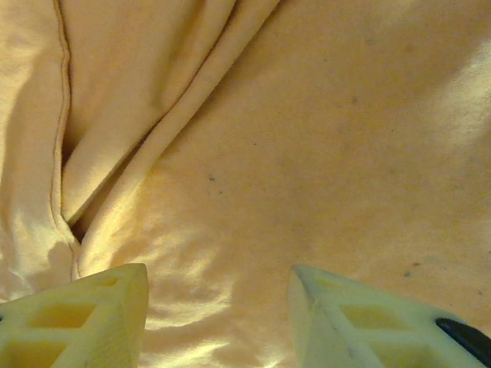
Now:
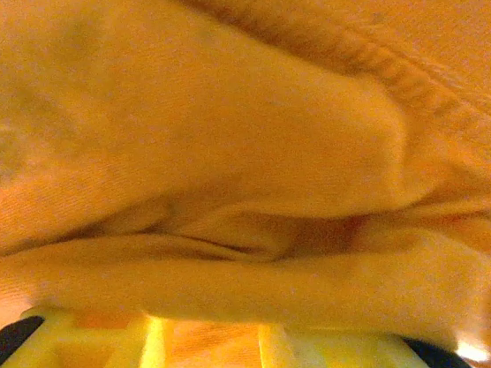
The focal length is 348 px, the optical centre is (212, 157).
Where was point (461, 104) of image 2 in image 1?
out of view
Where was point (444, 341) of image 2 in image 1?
out of view
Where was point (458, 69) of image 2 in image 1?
out of view
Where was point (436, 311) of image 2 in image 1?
out of view
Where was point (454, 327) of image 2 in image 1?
out of view
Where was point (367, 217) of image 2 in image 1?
out of view
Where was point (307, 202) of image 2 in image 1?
out of view
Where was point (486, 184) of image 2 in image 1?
out of view
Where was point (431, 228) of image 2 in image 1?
out of view
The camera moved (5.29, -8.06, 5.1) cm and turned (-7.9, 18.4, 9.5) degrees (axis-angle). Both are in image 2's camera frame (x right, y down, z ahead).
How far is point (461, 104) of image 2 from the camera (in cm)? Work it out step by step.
Same point in image 1: out of view, so can't triangulate
Depth by eye ≈ 7.4 cm
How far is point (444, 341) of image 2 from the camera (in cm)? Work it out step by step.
Same point in image 1: out of view, so can't triangulate
Depth by eye ≈ 6.8 cm
